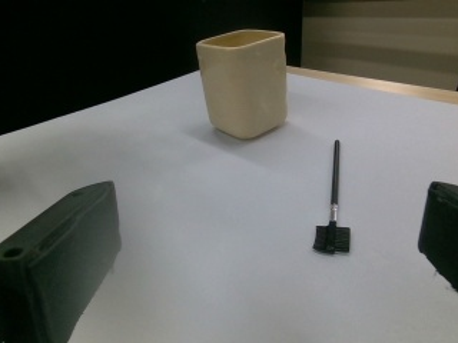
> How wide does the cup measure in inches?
roughly 3.9 inches
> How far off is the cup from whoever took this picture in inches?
roughly 12.4 inches
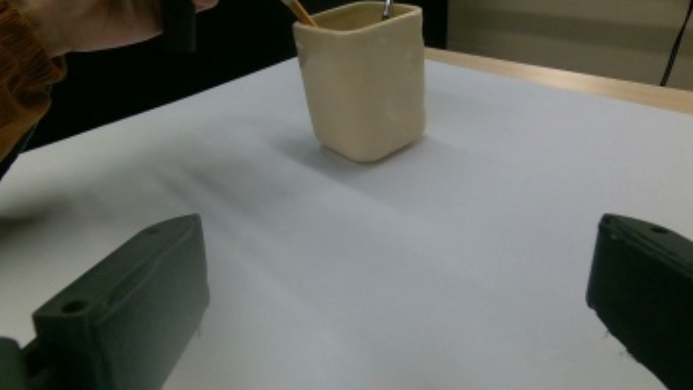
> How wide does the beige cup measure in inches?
roughly 3.8 inches
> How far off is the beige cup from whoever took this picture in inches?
roughly 11.5 inches
